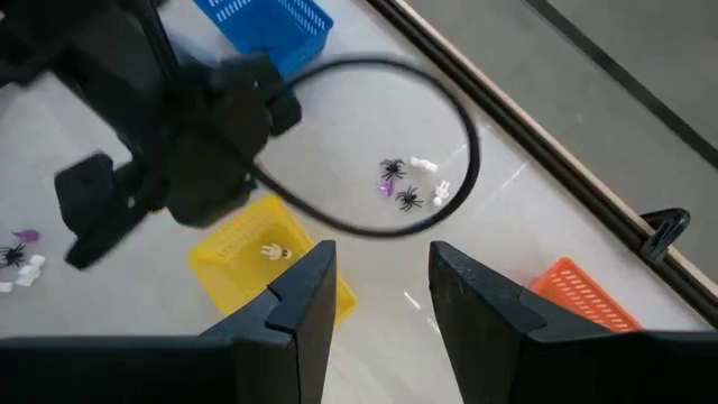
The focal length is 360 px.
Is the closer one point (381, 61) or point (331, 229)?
point (331, 229)

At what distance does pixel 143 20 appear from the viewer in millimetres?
155

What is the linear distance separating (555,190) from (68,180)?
1.659 ft

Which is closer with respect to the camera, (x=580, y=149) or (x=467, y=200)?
(x=467, y=200)

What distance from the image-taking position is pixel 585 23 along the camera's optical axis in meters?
1.567

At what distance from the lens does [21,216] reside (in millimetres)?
435

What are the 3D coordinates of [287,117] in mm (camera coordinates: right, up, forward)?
(-55, 66, 292)

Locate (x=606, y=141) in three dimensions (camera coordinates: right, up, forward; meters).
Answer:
(0.988, 0.231, 1.431)

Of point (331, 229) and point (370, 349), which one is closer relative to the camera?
point (370, 349)

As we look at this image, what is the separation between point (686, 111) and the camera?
1.491 metres

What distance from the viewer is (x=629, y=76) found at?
1516 mm

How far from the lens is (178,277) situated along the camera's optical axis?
16.70 inches

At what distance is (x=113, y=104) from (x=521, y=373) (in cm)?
18.0

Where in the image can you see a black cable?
[472,146]

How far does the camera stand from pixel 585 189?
45.8 cm

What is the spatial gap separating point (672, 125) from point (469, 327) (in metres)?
1.909

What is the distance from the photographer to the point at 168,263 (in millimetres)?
428

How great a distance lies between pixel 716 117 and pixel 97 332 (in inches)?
84.16
